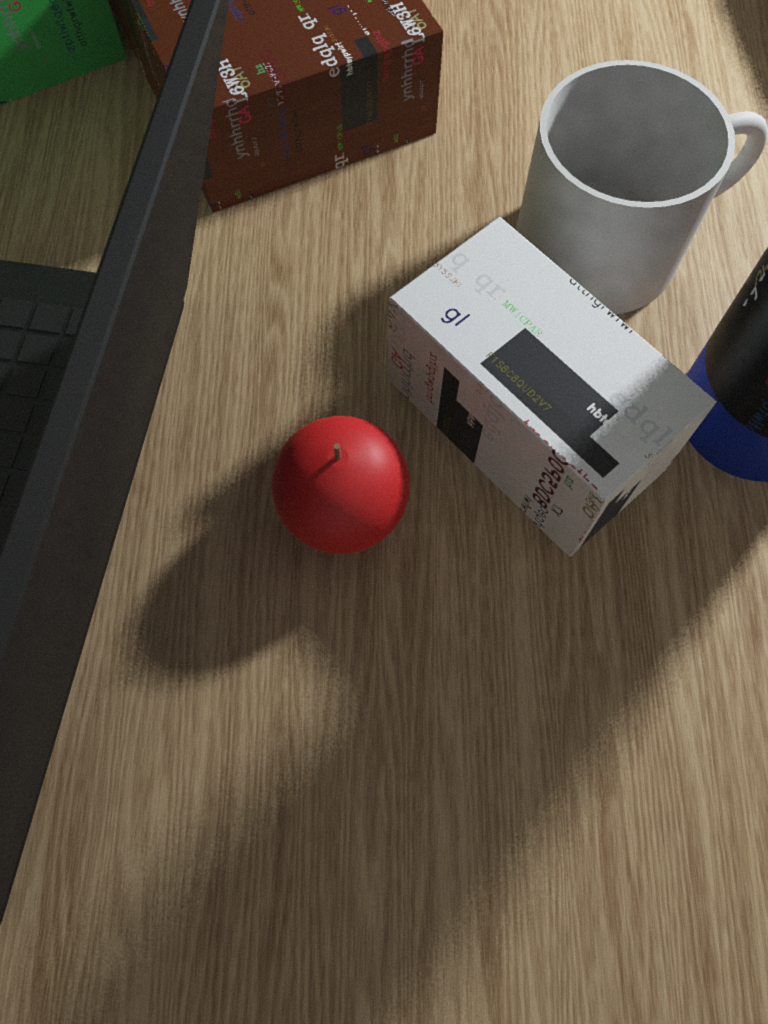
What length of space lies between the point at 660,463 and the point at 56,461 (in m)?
0.264

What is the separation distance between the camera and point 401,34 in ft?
1.408

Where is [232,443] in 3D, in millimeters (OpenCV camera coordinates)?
(-75, -34, 417)

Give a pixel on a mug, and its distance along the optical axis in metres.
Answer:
(630, 157), 0.454 metres

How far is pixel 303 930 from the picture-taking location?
13.24 inches

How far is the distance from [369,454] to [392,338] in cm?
6.9

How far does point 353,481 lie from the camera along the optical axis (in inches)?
13.74

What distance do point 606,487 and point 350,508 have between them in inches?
4.08

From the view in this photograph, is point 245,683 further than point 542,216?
No

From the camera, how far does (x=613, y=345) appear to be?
0.358 m

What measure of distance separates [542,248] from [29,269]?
266 millimetres

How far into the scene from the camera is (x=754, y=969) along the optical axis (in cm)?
33.2

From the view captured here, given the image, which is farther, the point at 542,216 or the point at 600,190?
the point at 600,190

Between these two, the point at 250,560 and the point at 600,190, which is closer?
the point at 250,560

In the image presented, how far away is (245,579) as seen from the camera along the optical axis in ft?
1.283

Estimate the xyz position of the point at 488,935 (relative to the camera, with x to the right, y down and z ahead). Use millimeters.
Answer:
(42, 169, 336)

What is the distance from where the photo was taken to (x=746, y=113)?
406 millimetres

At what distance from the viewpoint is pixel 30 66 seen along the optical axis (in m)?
0.489
